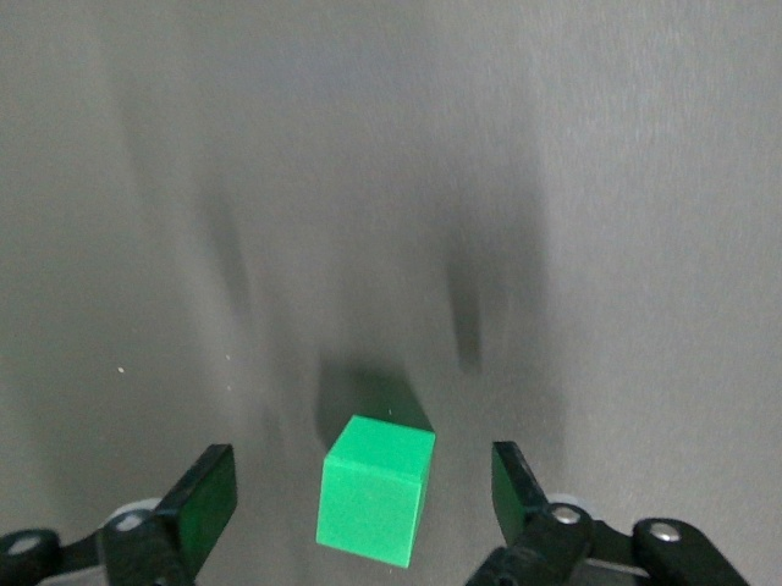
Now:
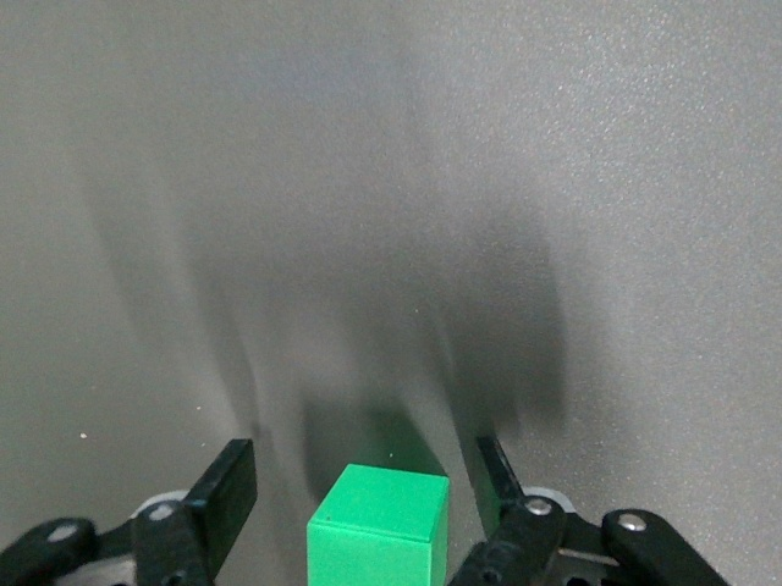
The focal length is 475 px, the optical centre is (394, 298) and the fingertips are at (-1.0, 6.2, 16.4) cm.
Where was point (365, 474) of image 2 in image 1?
[367, 423]
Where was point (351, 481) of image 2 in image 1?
[356, 428]
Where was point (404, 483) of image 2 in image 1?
[399, 436]
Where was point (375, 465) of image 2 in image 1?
[375, 418]
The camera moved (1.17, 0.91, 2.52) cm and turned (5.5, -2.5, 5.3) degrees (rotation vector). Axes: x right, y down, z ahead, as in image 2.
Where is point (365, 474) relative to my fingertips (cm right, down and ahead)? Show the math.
In image 1: (367, 423)
Lens distortion: small
Corrected for the turn = (367, 423) rotated by (-5.5, 2.5, -5.3) degrees = (401, 474)
Parallax in x = 401 − 365 = 36 px
Pixels from centre = 401 − 394 = 7 px
Depth = (focal length × move right − pixels from centre × move ahead) / parallax = (475 × 1.17 − 7 × 2.52) / 36 = (555.75 − 17.64) / 36 = 538.11 / 36 = 14.9 cm
Right of the camera = (x − centre x) × depth / focal length = (365 − 394) × 14.9 / 475 = -0.9 cm
Down from the camera = (y − centre y) × depth / focal length = (474 − 298) × 14.9 / 475 = 5.5 cm
Offset = (right, down, depth) − fingertips = (-0.9, 5.5, 14.9) − (-1.0, 6.2, 16.4) = (0.1, -0.7, -1.5) cm
If I closed now, would that point be between the fingertips? yes
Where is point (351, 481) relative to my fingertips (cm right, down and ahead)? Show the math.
In image 1: (356, 428)
Lens distortion: small
Corrected for the turn = (356, 428) rotated by (-5.5, 2.5, -5.3) degrees = (391, 480)
Parallax in x = 391 − 351 = 40 px
Pixels from centre = 391 − 394 = -3 px
Depth = (focal length × move right − pixels from centre × move ahead) / parallax = (475 × 1.17 − (-3) × 2.52) / 40 = (555.75 − (-7.56)) / 40 = 563.31 / 40 = 14.1 cm
Right of the camera = (x − centre x) × depth / focal length = (351 − 394) × 14.1 / 475 = -1.3 cm
Down from the camera = (y − centre y) × depth / focal length = (481 − 298) × 14.1 / 475 = 5.4 cm
Offset = (right, down, depth) − fingertips = (-1.3, 5.4, 14.1) − (-1.0, 6.2, 16.4) = (-0.3, -0.8, -2.3) cm
If I closed now, would that point be between the fingertips? yes
